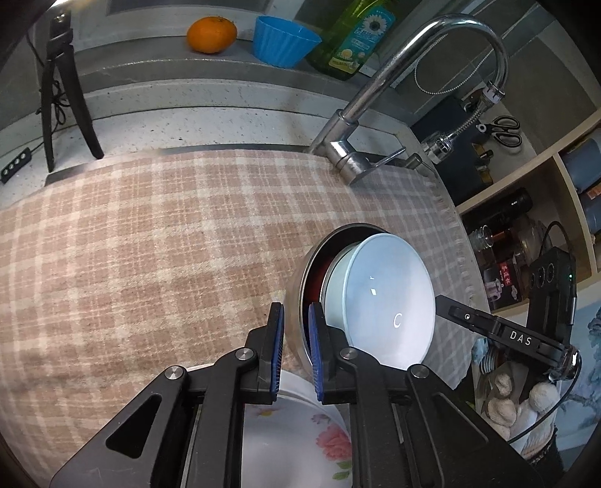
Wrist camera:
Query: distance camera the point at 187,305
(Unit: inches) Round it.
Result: roughly 7 inches
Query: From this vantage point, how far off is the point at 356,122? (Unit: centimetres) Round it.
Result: roughly 26 centimetres
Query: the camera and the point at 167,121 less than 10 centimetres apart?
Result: no
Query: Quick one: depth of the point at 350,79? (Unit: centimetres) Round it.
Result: roughly 38 centimetres
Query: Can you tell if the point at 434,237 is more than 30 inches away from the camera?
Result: no
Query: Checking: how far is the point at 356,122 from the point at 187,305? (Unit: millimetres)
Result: roughly 283 millimetres
